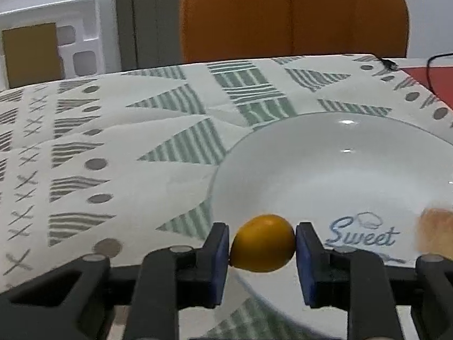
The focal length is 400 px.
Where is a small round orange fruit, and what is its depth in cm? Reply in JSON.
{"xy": [263, 244], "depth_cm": 13.4}
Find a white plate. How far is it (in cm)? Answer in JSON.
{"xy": [355, 175], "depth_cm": 30.4}
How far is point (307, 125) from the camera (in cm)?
30.9
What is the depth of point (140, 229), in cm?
25.1
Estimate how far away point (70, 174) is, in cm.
29.1
